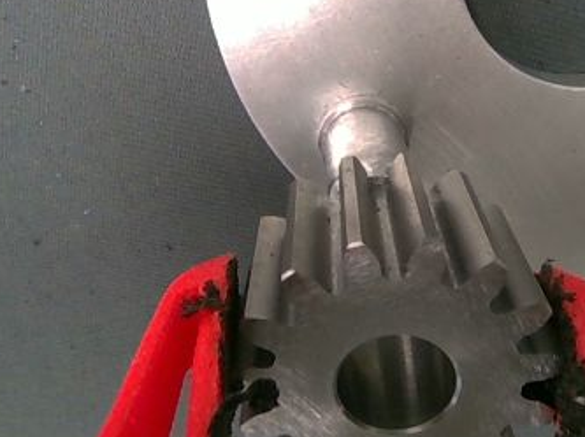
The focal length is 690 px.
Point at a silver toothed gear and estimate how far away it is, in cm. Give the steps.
Pixel: (397, 309)
Edges: (244, 324), (544, 333)
Span in the image = √((544 − 244)² + (333 − 324)²) = 300 px
Physical span ≈ 3.6 cm
Distance from the camera = focal length × physical span / span in the image = 690 × 3.6 / 300 = 8.3 cm
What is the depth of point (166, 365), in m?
0.07
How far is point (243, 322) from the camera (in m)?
0.08
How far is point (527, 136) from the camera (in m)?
0.13
